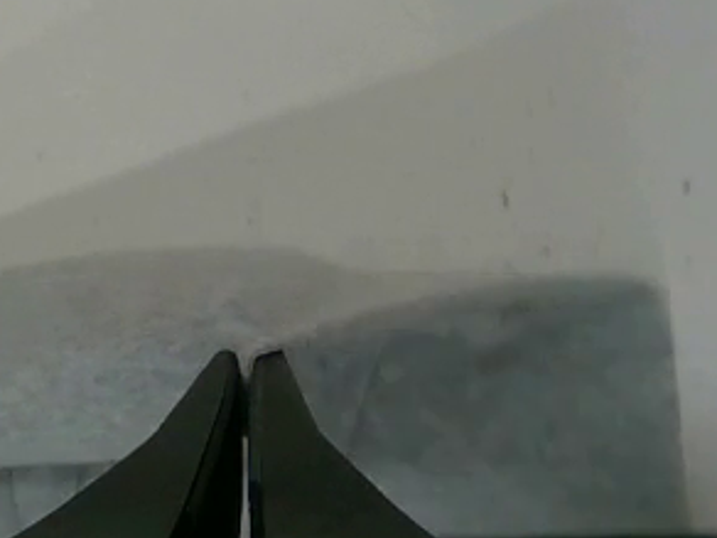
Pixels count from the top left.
(1) Do you think point (x=160, y=40) or point (x=511, y=374) is closer to the camera?
Solution: Point (x=511, y=374).
(2) Do you think point (x=23, y=261) or point (x=511, y=45) is closer to the camera?
Solution: Point (x=511, y=45).
(3) Do you think point (x=482, y=8) or point (x=691, y=495) is closer to the camera?
Solution: Point (x=691, y=495).
(4) Estimate depth: point (x=592, y=391). No need to be exact. Write numbers in words.
Solution: Eleven inches.
(5) distance from point (x=592, y=391) to point (x=482, y=8)? No need to be exact. Write numbers in words.
Solution: Five inches.
(6) What distance separates point (x=23, y=261) from point (x=511, y=45)? No need to be exact. Write numbers in words.
Solution: Ten inches.
(7) Measure point (x=511, y=374) to point (x=160, y=40), straight line. No need to be exact. Write numbers in words.
Solution: Eight inches.
